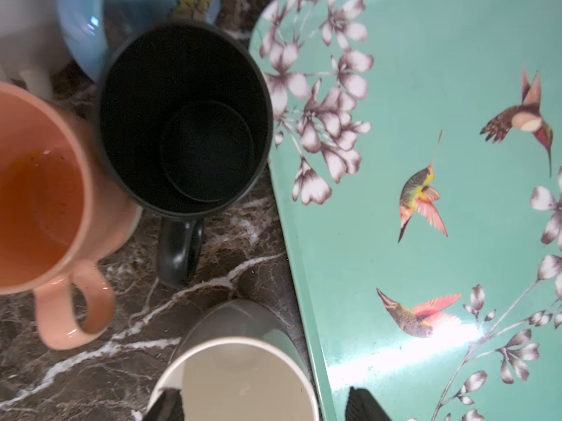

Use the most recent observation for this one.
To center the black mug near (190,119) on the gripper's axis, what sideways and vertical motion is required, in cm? 5.3 to the left, then 5.3 up
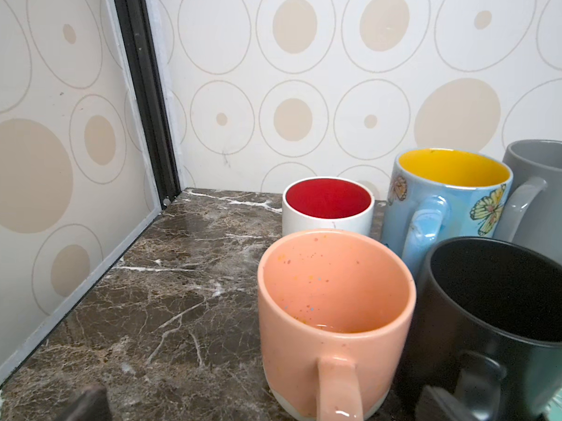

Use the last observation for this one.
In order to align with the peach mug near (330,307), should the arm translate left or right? right
